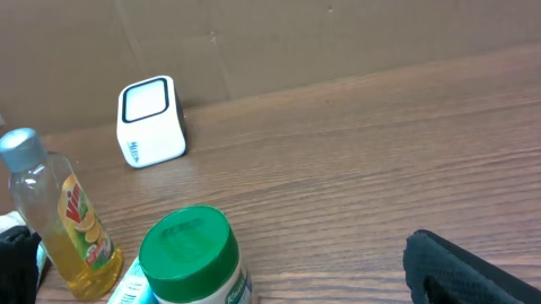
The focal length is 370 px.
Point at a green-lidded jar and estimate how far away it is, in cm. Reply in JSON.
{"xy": [190, 257], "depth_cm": 23.6}
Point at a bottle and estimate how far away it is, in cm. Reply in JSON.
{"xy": [54, 206], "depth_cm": 30.3}
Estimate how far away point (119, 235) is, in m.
0.41
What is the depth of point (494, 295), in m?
0.07
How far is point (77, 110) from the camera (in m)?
0.74
